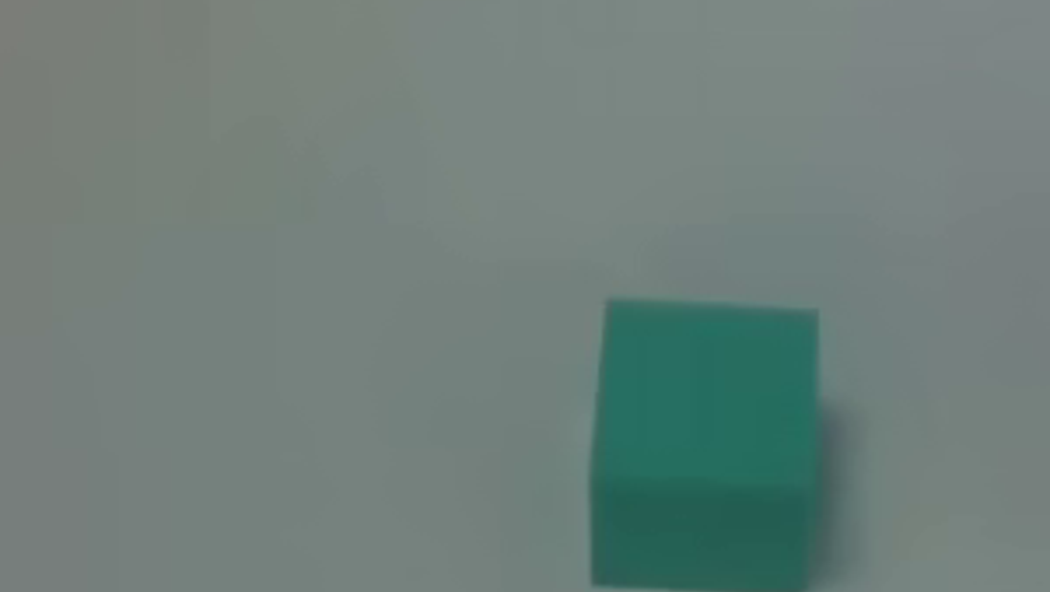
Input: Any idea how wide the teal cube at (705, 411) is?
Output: 0.039 meters
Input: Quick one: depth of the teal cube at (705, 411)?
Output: 0.384 meters
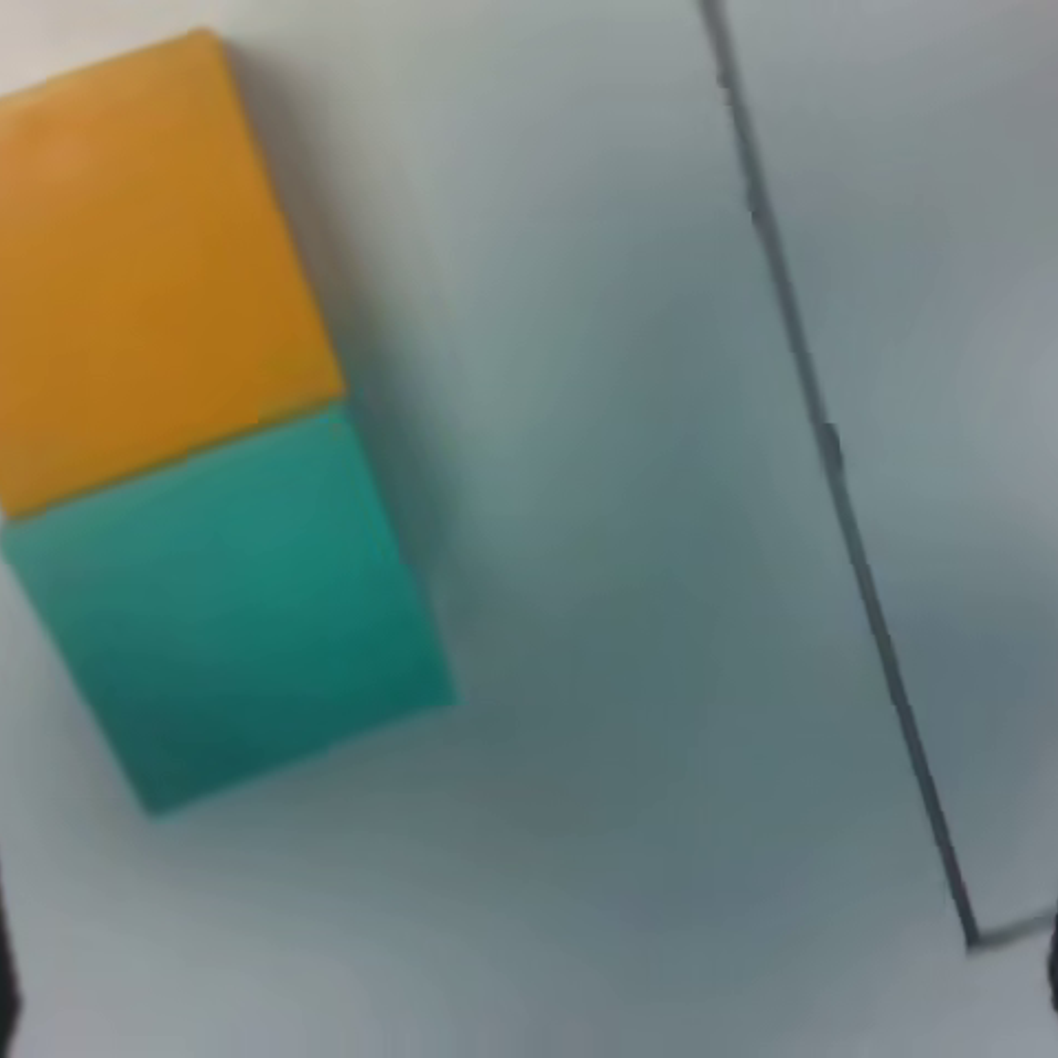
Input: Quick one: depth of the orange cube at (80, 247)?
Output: 0.144 meters
